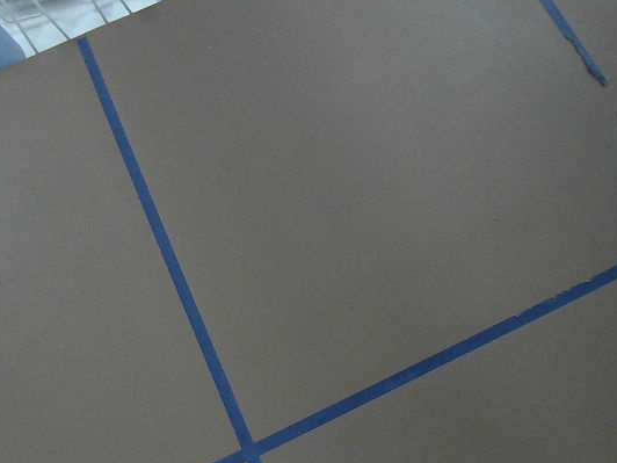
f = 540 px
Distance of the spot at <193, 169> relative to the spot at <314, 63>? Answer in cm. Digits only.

14.6

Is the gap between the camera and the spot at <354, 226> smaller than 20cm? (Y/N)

N

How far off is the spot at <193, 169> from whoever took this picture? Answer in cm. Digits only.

46.7

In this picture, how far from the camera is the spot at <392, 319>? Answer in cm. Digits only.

43.2

